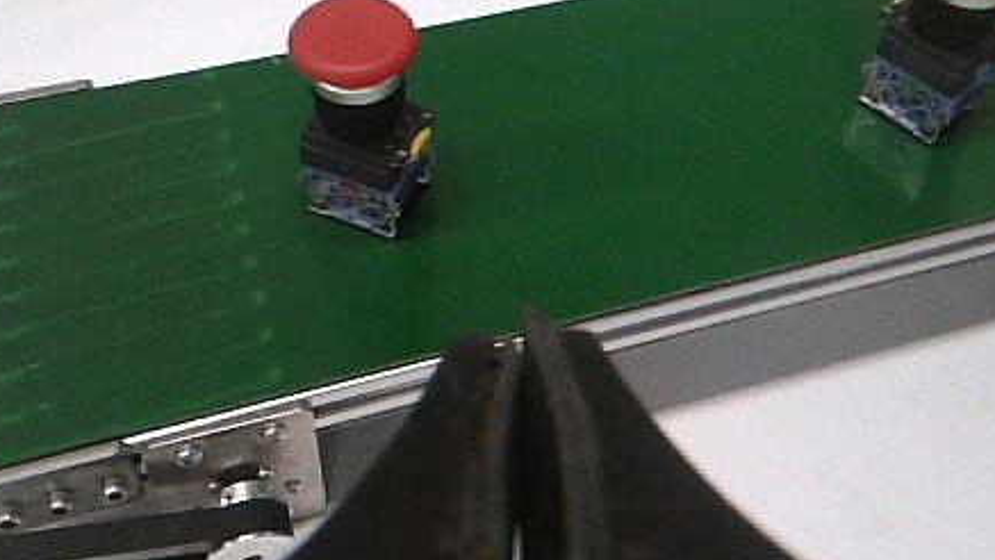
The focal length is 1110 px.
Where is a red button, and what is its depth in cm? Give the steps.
Position in the image: (354, 42)
Edges: (290, 40), (417, 40)
Span in the image = 417 − 290 = 127 px
Physical span ≈ 3.6 cm
Depth = focal length × physical span / span in the image = 1110 × 3.6 / 127 = 31.5 cm
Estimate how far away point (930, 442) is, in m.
0.403
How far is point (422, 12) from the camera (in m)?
0.550
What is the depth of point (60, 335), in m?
0.342
